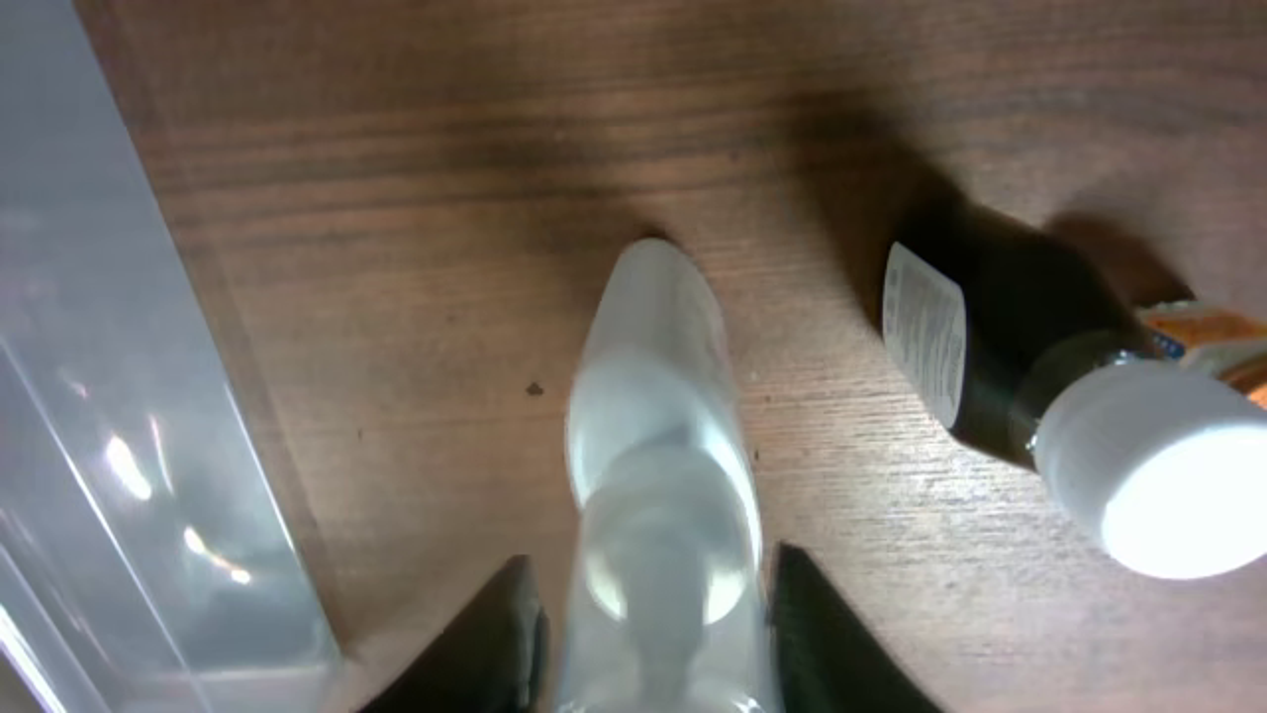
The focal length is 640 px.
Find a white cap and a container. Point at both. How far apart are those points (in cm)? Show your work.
White cap: at (1151, 448), depth: about 9.2 cm
Container: at (165, 620), depth: about 27.3 cm
Offset across the image: about 29.3 cm
Depth offset = 27.3 - 9.2 = 18.1 cm
Straight-line distance = sqrt(offset across the image^2 + depth offset^2) = sqrt(29.3^2 + 18.1^2) = 34.4 cm
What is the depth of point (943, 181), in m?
0.184
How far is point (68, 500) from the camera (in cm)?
25.0
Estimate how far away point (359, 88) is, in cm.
18.4
